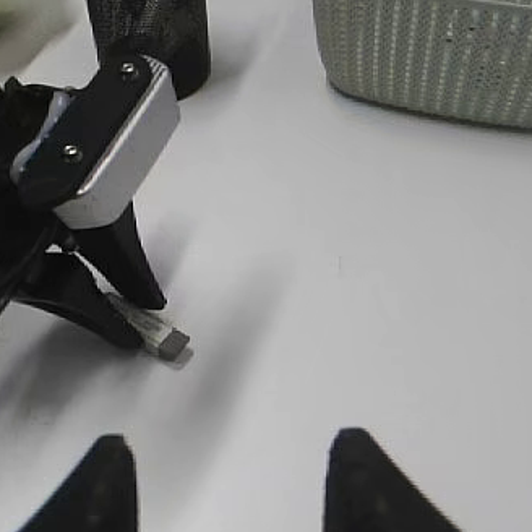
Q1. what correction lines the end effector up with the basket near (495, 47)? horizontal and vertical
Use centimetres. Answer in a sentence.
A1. Jog 14.8 centimetres right and 3.4 centimetres up.

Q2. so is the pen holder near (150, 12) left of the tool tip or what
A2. Yep

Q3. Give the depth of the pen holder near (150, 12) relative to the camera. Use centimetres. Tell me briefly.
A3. Roughly 46.4 centimetres from the viewpoint.

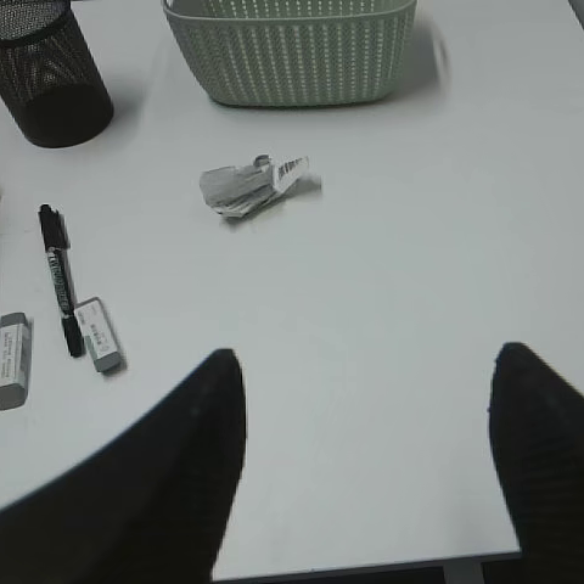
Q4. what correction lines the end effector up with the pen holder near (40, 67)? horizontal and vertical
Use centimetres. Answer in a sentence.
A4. Jog 22.5 centimetres left and 2.8 centimetres up.

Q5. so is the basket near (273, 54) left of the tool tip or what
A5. Yep

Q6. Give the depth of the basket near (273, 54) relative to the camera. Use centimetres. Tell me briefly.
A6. Roughly 44.4 centimetres from the viewpoint.

